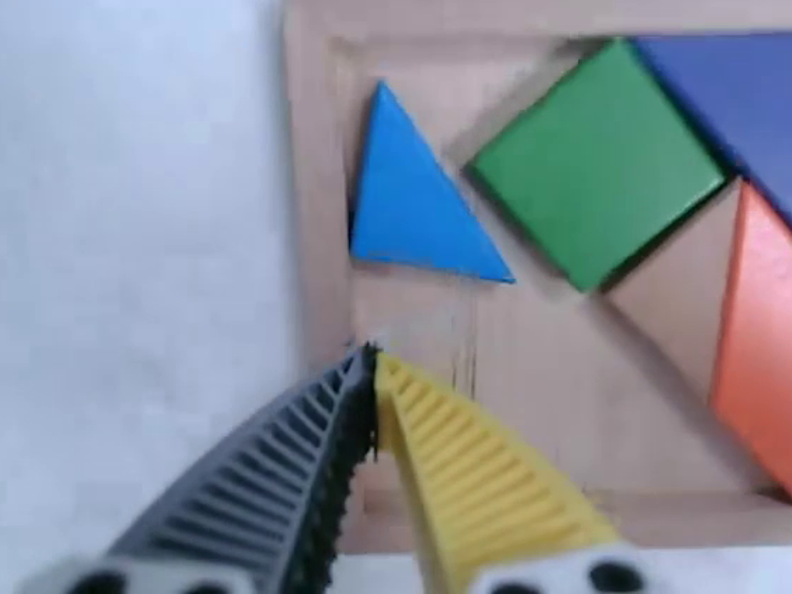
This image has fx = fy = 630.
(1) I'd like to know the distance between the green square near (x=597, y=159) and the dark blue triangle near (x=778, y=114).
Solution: About 1.3 in.
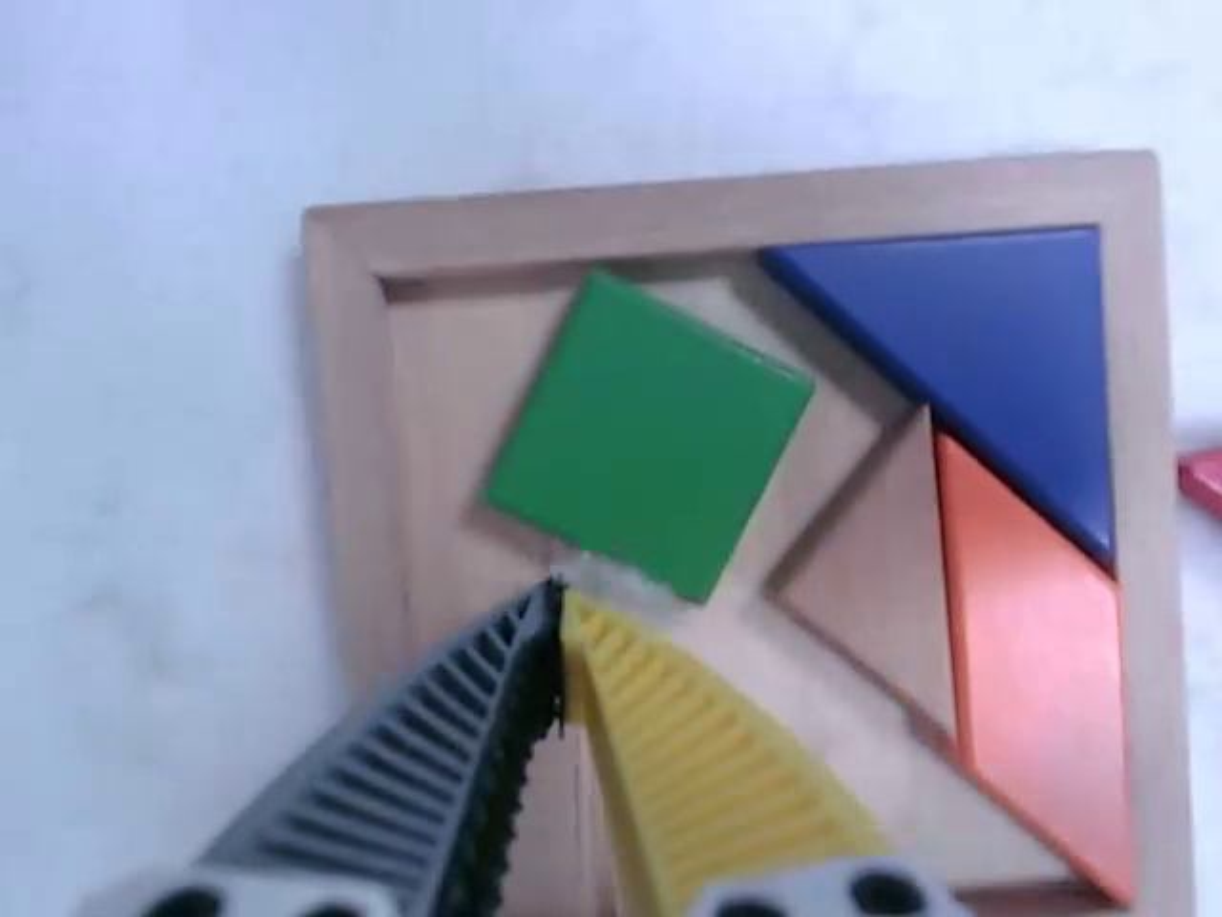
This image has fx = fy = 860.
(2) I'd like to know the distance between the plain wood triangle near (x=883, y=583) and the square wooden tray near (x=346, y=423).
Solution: About 3.2 in.
